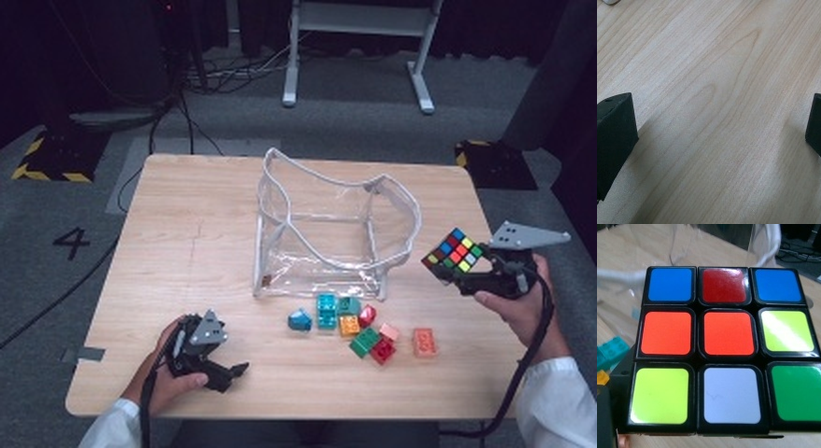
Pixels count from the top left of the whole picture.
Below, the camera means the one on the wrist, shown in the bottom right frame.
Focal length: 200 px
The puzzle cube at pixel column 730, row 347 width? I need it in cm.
6.3 centimeters
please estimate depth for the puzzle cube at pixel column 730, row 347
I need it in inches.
2.7 inches
